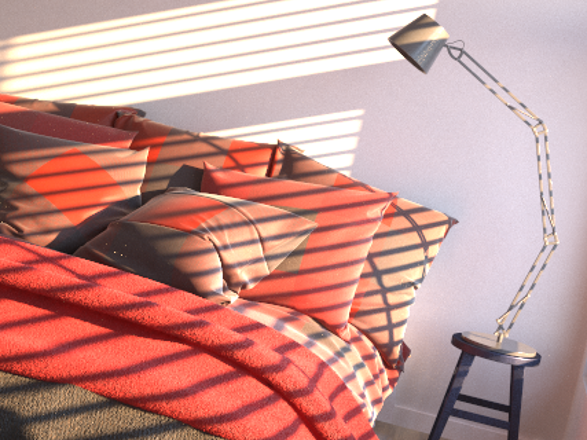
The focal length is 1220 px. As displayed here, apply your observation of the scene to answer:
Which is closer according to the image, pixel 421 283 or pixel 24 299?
pixel 24 299

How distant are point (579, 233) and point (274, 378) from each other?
2.18 m

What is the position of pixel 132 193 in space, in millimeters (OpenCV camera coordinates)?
(-593, -100, 4503)

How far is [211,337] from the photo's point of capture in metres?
3.04

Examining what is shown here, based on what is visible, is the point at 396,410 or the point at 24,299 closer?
the point at 24,299

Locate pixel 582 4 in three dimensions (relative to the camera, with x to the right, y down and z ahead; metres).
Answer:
(1.14, -0.85, 4.75)

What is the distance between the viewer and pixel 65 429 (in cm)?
281

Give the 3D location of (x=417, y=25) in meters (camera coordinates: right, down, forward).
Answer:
(0.44, -0.69, 4.31)

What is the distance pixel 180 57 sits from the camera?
507cm

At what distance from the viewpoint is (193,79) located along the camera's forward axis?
199 inches

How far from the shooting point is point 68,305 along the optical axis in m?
3.20

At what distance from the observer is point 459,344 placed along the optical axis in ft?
14.5

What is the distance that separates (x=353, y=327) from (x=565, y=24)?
1.49 m

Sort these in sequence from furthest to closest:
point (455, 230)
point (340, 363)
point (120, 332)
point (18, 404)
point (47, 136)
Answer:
point (455, 230), point (47, 136), point (340, 363), point (120, 332), point (18, 404)

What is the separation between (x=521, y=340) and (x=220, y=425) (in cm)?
233

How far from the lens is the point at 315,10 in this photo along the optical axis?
4.95 metres

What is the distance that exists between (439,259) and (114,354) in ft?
7.25

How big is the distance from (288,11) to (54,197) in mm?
1313

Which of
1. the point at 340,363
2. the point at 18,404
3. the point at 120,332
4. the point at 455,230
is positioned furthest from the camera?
the point at 455,230

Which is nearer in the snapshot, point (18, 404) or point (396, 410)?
point (18, 404)

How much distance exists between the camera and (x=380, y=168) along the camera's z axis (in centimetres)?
494

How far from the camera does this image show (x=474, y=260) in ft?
16.1

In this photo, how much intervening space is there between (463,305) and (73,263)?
1.96 meters
